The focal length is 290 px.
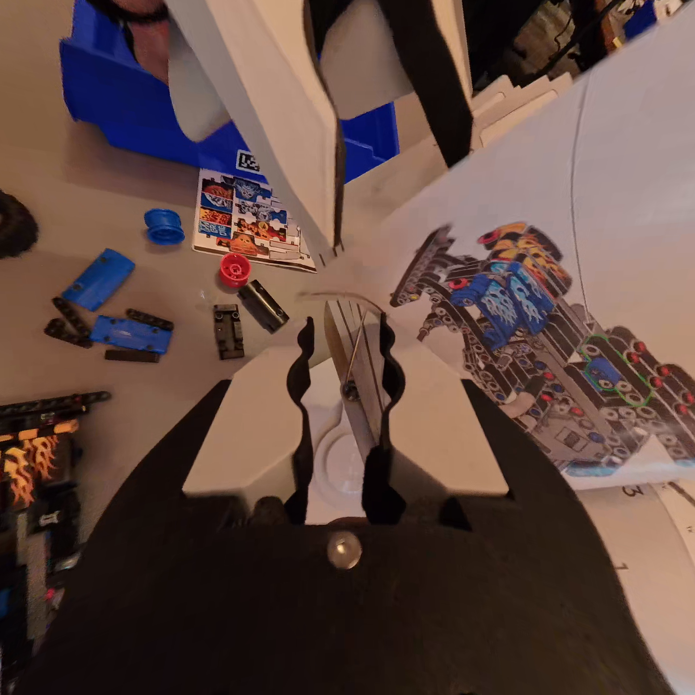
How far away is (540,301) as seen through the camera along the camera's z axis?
9.8 cm

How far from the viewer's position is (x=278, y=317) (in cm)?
32.4

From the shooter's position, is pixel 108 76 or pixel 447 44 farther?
pixel 108 76

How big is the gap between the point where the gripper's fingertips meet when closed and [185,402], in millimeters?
211

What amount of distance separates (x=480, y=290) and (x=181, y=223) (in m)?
0.321

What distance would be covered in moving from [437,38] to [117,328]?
11.71 inches

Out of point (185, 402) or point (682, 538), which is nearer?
point (682, 538)

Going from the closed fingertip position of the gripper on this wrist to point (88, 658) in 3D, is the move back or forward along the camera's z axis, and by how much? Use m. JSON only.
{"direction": "back", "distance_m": 0.114}

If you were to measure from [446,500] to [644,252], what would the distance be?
8.6 centimetres

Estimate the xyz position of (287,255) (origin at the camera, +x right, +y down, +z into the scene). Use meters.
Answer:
(-0.073, -0.111, 0.354)

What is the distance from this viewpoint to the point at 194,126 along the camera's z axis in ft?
0.292

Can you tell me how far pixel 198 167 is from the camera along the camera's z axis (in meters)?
0.323

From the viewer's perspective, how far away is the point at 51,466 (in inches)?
7.44

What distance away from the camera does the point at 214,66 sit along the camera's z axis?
60 mm

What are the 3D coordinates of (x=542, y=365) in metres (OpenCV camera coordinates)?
(0.072, 0.007, 0.108)

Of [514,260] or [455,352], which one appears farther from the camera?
[455,352]

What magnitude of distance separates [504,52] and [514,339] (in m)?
2.865

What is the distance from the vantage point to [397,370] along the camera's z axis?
100 millimetres

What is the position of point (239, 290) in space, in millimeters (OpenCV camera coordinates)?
(-116, -61, 313)

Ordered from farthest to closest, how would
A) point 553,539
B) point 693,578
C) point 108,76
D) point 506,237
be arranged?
point 108,76 → point 693,578 → point 506,237 → point 553,539

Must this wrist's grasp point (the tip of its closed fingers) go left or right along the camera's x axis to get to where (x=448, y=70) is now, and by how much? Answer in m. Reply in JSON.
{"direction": "right", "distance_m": 0.035}

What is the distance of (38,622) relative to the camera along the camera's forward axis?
0.555ft

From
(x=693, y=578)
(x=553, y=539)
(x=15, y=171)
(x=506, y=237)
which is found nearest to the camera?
(x=553, y=539)

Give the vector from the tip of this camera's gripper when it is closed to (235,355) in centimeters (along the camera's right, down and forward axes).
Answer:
(-11.5, 2.3, 14.7)

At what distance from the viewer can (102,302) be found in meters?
0.259

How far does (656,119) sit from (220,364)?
0.314 metres

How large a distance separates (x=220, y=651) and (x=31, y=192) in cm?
38.5
